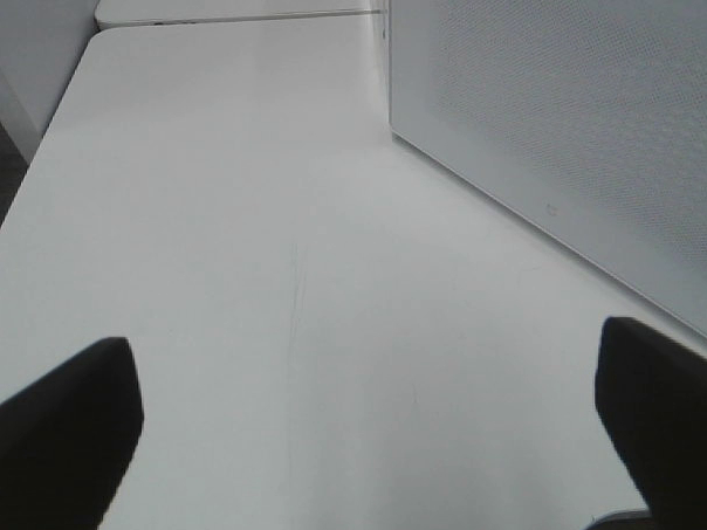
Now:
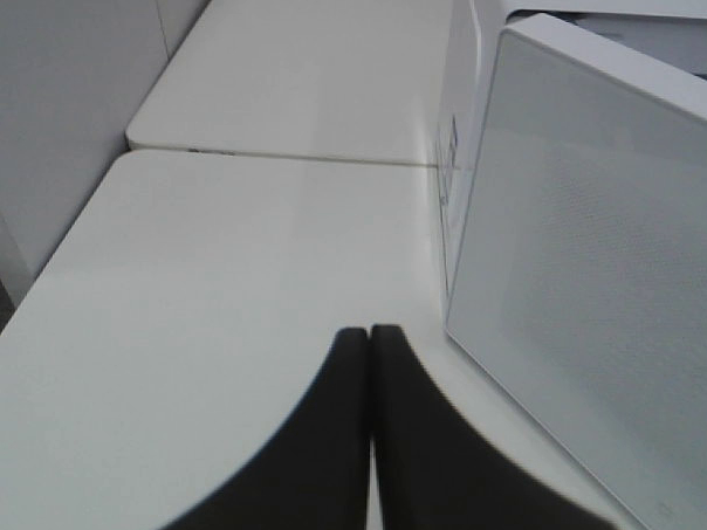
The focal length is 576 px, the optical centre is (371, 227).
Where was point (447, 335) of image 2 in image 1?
[393, 134]
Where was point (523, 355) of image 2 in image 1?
[447, 129]
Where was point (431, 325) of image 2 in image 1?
[380, 132]
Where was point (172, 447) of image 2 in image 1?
[182, 234]
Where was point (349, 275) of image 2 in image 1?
[309, 105]
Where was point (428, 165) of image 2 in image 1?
[373, 11]
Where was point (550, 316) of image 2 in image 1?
[460, 86]
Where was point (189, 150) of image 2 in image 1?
[154, 24]
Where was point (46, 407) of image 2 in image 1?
[75, 221]
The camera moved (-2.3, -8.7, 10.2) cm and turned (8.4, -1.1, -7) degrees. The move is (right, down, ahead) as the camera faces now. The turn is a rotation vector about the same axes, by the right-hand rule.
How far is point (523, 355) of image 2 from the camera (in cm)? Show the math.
In image 1: (447, 129)
Lens distortion: small
With the camera's turn undone = (447, 129) rotated by (-8.4, 1.1, 7) degrees = (463, 225)
Shift in y = 225 - 355 = -130 px
Pixels from centre = 225 - 227 = -2 px
Depth = (focal length × move down - pixels from centre × move ahead) / shift = (576 × (-8.7) - (-2) × 10.2) / (-130) = (-5011.2 - (-20.4)) / (-130) = -4990.8 / (-130) = 38.4 cm
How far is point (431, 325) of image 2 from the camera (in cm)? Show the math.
In image 1: (380, 132)
Lens distortion: small
With the camera's turn undone = (380, 132) rotated by (-8.4, 1.1, 7) degrees = (397, 220)
Shift in y = 220 - 325 = -105 px
Pixels from centre = 220 - 227 = -7 px
Depth = (focal length × move down - pixels from centre × move ahead) / shift = (576 × (-8.7) - (-7) × 10.2) / (-105) = (-5011.2 - (-71.4)) / (-105) = -4939.8 / (-105) = 47.0 cm
